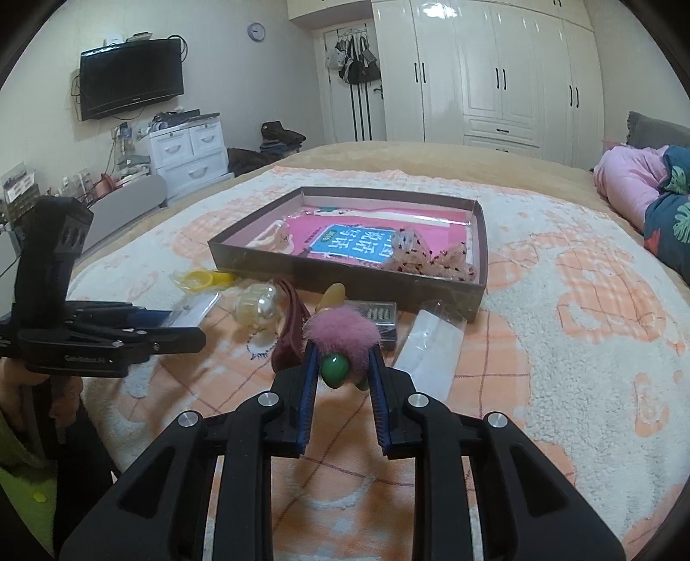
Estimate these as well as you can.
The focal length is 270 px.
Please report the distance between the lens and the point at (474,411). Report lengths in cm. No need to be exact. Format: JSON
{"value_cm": 13}
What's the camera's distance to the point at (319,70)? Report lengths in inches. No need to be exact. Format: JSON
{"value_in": 104}
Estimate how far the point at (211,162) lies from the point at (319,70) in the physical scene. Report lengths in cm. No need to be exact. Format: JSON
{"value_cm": 242}
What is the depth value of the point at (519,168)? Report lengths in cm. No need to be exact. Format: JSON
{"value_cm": 82}
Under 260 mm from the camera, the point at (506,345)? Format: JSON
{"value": true}
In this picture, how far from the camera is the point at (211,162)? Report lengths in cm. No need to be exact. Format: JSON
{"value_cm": 143}
